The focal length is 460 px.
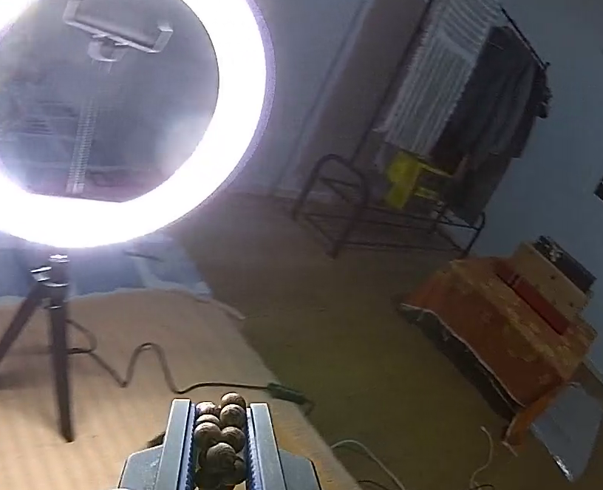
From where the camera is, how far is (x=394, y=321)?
5.828 ft

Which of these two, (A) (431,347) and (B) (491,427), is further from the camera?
(A) (431,347)

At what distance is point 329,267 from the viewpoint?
6.285ft

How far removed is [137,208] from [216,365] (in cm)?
33.7

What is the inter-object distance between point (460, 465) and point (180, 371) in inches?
39.70

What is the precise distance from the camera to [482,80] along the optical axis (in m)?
2.129

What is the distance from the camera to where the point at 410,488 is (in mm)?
1025

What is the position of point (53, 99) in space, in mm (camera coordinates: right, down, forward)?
(-824, -531, 1352)

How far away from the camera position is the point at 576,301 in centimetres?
168.5

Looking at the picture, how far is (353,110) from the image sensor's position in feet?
7.840

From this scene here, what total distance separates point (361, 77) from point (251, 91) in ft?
6.943

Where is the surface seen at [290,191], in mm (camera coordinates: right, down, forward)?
(-58, -288, 2459)

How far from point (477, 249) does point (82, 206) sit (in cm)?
329.2

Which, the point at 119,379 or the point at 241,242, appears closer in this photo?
the point at 119,379

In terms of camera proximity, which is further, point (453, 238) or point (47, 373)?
point (453, 238)

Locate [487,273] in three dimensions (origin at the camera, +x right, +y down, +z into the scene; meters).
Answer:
(0.811, 0.100, 1.864)

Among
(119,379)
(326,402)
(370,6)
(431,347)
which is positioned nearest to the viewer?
(119,379)

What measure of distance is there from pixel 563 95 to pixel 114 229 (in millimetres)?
3375

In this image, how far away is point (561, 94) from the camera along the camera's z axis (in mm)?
2792

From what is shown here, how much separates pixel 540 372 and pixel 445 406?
397 millimetres

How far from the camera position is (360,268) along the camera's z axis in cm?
206.6

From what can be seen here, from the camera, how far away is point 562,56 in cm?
272.7

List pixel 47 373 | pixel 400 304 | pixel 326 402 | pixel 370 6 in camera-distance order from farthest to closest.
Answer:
pixel 370 6, pixel 400 304, pixel 326 402, pixel 47 373
